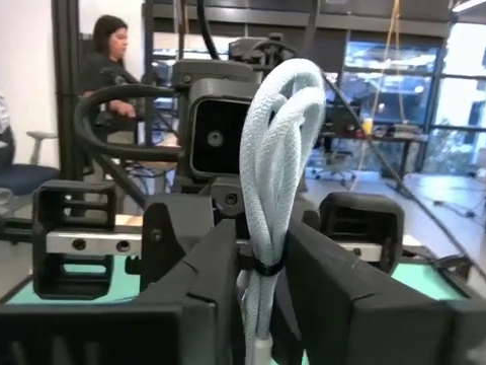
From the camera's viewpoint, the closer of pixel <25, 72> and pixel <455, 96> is pixel <25, 72>.
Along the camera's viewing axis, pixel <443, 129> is 14.1 ft out.
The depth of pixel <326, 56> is 12.9 ft.
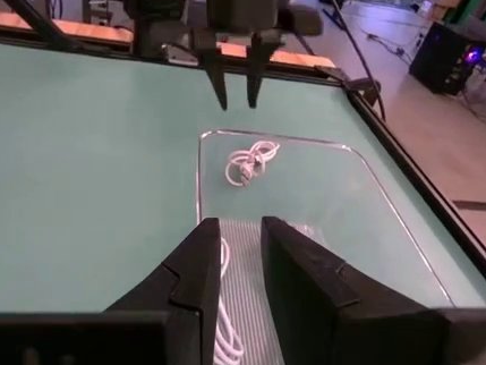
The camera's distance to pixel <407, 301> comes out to 0.2 ft.
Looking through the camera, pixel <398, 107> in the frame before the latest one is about 13.7 ft away.
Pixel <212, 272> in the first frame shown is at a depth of 0.2 ft.
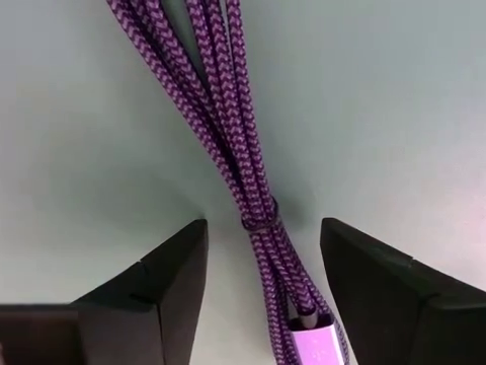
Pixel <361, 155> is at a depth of 0.3 ft.
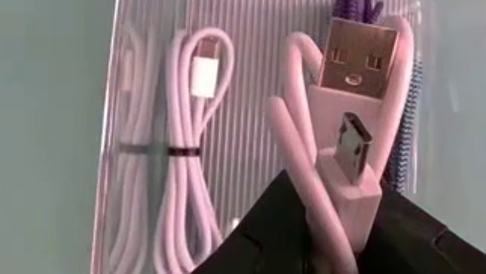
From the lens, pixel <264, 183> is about 0.8 ft away.
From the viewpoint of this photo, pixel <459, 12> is 0.8 ft away.
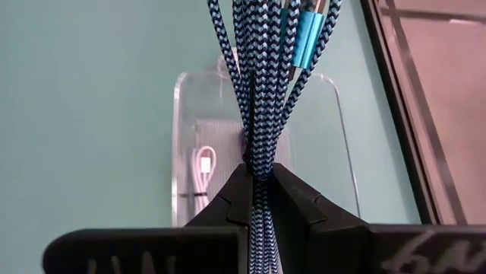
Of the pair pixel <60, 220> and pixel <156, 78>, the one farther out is pixel <156, 78>.
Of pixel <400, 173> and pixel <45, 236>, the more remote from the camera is pixel <400, 173>.
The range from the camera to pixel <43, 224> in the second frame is 1.0 ft.
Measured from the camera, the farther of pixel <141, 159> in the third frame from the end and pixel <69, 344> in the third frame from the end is pixel <141, 159> in the third frame from the end.
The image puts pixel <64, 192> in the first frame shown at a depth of 0.5 ft.
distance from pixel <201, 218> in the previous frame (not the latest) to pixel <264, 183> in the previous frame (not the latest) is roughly 0.1 ft
